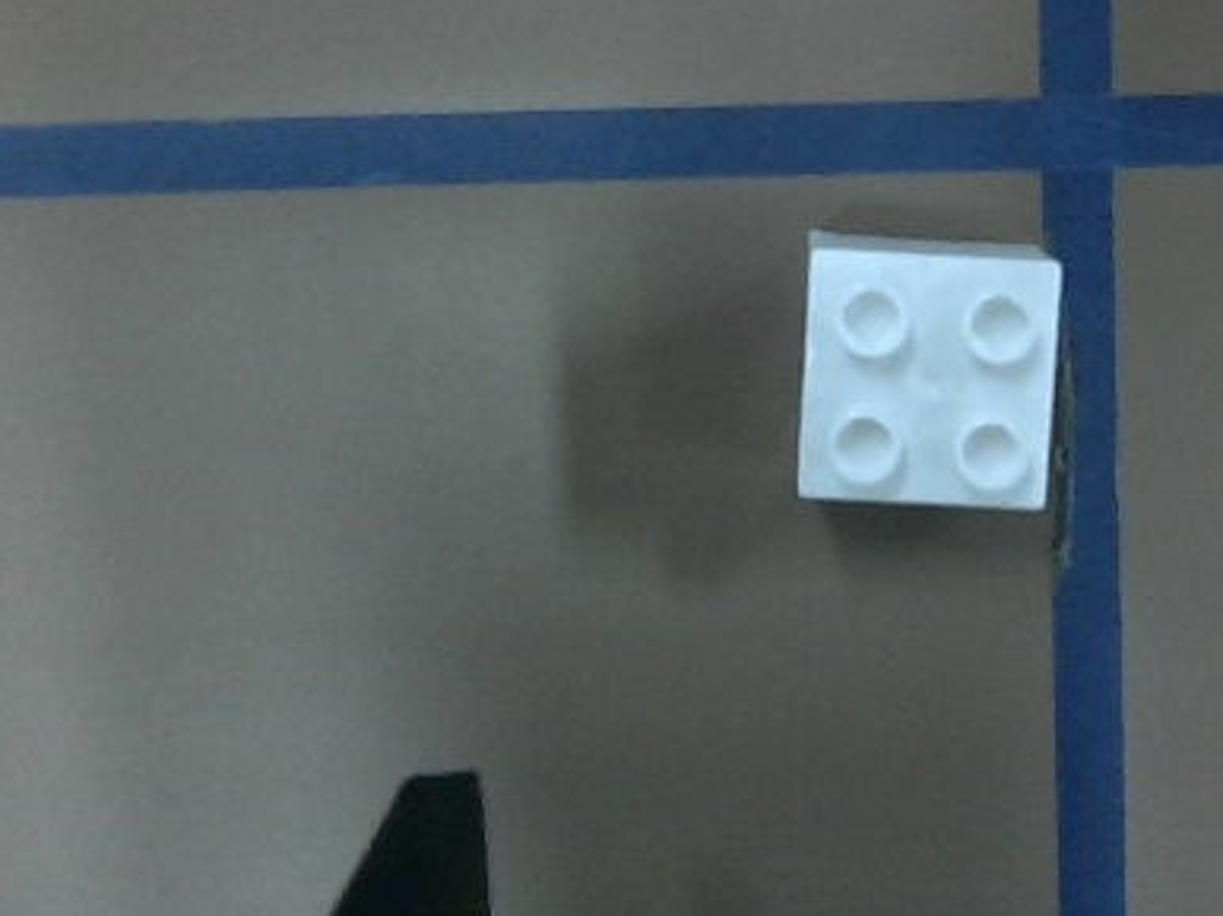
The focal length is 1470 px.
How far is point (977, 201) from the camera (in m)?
0.20
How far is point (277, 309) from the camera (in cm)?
20.3
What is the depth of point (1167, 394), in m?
0.20
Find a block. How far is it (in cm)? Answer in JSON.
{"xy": [929, 331], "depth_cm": 18.2}
